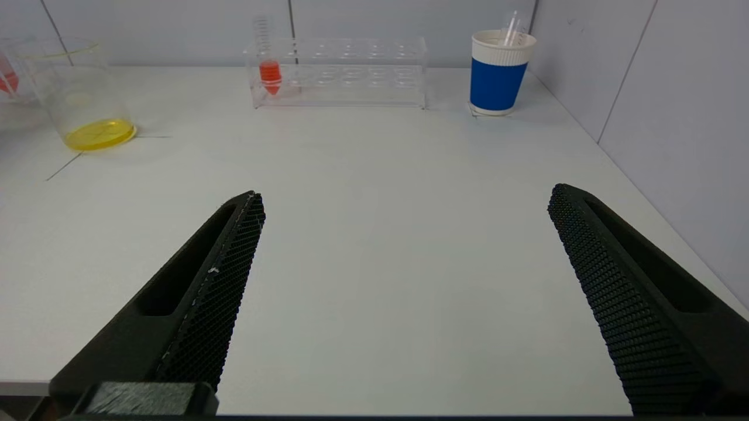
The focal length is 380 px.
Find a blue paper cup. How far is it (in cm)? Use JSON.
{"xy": [500, 62], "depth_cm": 45.2}
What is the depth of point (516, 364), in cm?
23.1
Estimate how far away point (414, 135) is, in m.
0.460
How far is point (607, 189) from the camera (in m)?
0.377
